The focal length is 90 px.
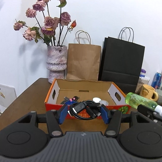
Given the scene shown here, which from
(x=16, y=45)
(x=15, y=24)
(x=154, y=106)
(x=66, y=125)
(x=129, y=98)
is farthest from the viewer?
(x=16, y=45)

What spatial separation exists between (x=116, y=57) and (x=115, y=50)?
1.78 inches

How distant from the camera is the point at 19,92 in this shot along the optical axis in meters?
0.78

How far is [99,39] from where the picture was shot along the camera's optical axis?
0.57 meters

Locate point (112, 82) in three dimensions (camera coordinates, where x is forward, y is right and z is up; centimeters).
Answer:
(52.8, 18.3, -0.8)

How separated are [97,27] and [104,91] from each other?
0.42 m

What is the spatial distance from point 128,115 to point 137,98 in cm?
11.7

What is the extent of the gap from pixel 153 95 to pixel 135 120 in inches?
23.33

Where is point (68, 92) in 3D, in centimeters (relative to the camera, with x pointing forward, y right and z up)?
(50.6, -6.8, -6.4)

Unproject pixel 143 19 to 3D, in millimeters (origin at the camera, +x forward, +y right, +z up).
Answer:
(466, 471, 476)

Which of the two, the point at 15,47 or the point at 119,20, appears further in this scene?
the point at 15,47

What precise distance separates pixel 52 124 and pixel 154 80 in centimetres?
85.2

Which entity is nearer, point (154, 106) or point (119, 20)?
point (154, 106)

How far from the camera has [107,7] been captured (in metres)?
0.47

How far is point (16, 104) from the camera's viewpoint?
34.7cm

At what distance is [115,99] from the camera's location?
0.46m

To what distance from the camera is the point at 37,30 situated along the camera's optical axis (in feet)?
1.54

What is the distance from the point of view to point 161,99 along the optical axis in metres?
0.42

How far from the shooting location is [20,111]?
1.034 ft

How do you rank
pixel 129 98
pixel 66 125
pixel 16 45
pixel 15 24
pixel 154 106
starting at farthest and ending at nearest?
pixel 16 45
pixel 15 24
pixel 66 125
pixel 129 98
pixel 154 106

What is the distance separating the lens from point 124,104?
14.67 inches

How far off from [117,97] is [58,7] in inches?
20.00
